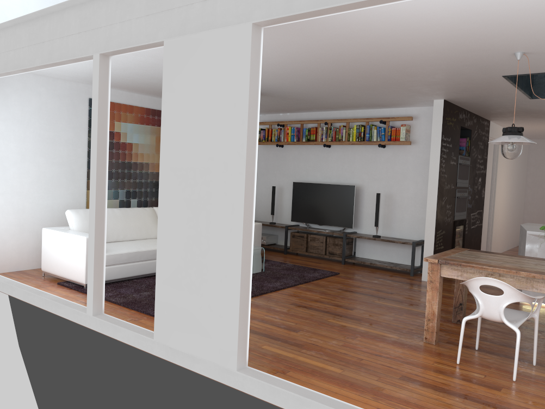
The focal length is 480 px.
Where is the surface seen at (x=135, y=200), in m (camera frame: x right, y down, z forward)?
(-2.13, -0.07, 7.46)

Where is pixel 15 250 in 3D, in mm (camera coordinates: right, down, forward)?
(-3252, 578, 6101)

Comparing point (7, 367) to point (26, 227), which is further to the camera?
point (7, 367)

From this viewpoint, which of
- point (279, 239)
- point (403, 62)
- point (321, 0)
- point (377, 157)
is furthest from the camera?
point (279, 239)

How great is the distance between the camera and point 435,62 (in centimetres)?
457

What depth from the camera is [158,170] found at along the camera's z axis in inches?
306

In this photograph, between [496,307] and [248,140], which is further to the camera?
[496,307]

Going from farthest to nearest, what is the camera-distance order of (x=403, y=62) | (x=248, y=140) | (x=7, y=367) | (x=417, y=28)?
(x=7, y=367), (x=403, y=62), (x=417, y=28), (x=248, y=140)

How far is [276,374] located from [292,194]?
17.6 ft

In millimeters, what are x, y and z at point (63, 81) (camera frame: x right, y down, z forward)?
(-2784, -1641, 6433)

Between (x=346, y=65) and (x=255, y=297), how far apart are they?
2668 millimetres

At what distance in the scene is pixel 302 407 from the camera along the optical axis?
278cm

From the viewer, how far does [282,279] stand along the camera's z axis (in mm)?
6322

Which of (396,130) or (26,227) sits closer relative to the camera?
(26,227)

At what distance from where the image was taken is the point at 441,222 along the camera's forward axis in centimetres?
682

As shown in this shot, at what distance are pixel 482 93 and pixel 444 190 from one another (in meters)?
1.46

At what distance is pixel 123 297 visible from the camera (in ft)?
16.7

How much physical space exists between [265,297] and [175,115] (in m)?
2.80

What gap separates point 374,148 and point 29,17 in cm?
515

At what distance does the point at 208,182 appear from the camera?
10.1ft

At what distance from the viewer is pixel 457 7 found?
3.11 meters

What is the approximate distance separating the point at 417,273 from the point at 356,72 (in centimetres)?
348

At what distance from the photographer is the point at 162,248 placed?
11.0 feet
